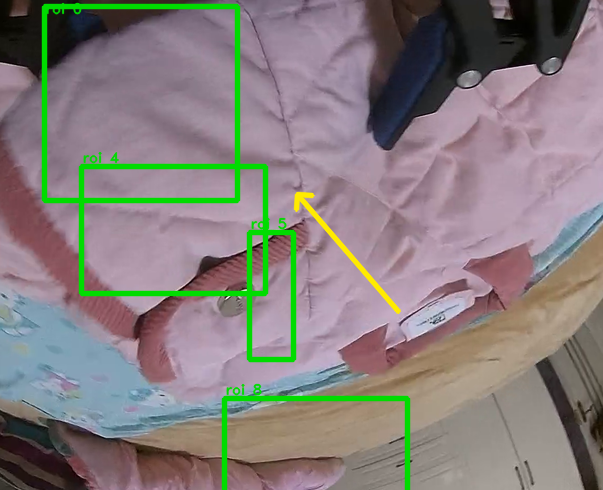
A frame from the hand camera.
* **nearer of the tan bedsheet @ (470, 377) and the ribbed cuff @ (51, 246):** the ribbed cuff
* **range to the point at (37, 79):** 2.1 inches
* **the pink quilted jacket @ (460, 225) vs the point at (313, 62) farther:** the pink quilted jacket @ (460, 225)
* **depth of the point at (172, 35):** 2.7 inches
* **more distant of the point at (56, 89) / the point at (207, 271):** the point at (207, 271)
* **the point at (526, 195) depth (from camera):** 6.1 inches
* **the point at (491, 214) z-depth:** 6.3 inches
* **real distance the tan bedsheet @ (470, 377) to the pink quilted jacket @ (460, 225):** 33.1 inches
